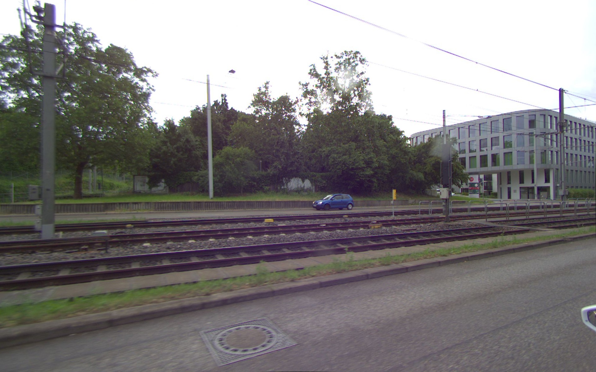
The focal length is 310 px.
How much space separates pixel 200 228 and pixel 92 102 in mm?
20146

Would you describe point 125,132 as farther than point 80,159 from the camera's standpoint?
Yes

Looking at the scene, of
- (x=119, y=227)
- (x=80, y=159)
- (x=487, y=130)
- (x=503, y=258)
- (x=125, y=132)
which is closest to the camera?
(x=503, y=258)

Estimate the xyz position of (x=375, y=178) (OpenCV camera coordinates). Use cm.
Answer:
(862, -112, 3498)

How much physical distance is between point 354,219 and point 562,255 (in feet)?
29.7

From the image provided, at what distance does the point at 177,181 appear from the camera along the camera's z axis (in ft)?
108

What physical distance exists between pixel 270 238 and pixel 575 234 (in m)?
10.0

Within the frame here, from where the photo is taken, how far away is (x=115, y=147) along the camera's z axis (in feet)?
95.0

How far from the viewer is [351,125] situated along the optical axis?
40.7 meters

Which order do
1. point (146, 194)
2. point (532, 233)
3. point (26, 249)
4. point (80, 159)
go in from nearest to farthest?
point (26, 249), point (532, 233), point (146, 194), point (80, 159)

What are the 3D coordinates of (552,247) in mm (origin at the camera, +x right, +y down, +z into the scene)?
(6655, 1509, 8066)

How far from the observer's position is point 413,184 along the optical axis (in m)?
40.7

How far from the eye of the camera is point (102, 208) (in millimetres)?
21612

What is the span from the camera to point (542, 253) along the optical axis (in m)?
7.34

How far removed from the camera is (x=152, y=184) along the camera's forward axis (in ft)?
109

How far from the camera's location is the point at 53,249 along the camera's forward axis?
27.6ft

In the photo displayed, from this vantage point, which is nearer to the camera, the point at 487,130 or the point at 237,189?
the point at 237,189

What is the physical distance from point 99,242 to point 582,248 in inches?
518

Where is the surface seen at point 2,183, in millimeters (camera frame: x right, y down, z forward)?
(-43980, -623, 45210)

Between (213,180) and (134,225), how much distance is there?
16709mm

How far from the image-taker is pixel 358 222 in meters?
13.6

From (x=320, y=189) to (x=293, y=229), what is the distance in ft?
75.0

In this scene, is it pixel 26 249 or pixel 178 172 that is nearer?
pixel 26 249
